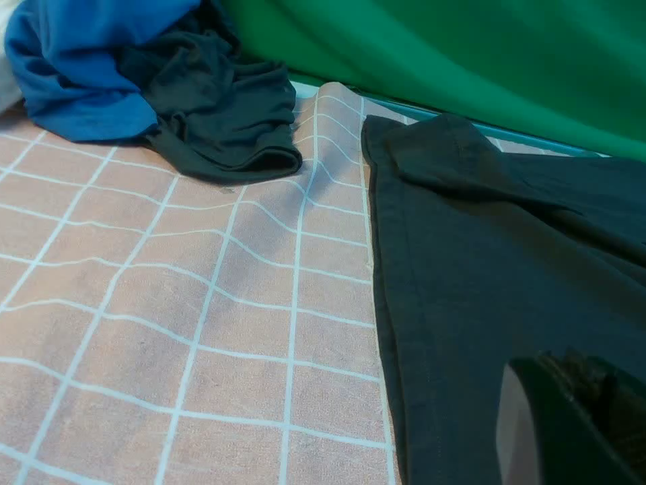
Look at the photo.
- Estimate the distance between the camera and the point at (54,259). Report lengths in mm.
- Approx. 337 mm
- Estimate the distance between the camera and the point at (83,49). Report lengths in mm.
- Approx. 444 mm
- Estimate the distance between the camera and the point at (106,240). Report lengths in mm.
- Approx. 362 mm
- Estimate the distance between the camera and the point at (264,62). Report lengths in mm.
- Approx. 550 mm
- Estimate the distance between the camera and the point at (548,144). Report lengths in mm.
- Approx. 609 mm
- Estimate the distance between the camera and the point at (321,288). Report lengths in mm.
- Approx. 366 mm
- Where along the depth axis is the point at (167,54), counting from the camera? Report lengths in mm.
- Approx. 499 mm
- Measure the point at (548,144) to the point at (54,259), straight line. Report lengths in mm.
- Approx. 473 mm
